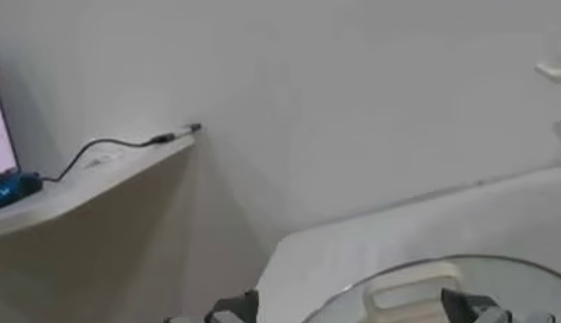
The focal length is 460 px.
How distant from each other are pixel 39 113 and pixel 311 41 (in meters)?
0.470

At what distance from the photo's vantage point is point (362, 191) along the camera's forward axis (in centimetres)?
72.8

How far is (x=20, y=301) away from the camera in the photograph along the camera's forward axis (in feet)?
3.001

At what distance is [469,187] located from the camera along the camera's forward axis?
69.0 centimetres

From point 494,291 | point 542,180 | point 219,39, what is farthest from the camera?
point 219,39

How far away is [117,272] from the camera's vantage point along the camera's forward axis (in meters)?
0.853

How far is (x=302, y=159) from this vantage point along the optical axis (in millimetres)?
732

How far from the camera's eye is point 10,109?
0.815 metres

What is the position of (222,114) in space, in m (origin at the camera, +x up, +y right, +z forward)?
(0.072, -0.090, 0.739)

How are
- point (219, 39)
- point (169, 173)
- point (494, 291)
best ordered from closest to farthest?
point (494, 291), point (219, 39), point (169, 173)

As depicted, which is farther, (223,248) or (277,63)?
(223,248)

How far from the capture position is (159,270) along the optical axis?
836 mm

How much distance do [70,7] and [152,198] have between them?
0.318 m

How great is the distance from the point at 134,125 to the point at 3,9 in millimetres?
264

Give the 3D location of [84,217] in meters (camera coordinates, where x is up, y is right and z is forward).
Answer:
(-0.100, -0.342, 0.834)

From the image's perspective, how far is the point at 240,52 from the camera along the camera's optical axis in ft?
2.325

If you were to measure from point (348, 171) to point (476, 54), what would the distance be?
0.254 m

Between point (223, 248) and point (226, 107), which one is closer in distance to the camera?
point (226, 107)

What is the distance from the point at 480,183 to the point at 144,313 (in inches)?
25.40

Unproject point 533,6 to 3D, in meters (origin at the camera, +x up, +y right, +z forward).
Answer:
(0.212, 0.345, 0.609)

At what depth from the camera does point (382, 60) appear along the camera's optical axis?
2.194ft

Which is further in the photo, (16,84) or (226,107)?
(16,84)

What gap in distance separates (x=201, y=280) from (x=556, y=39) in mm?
682
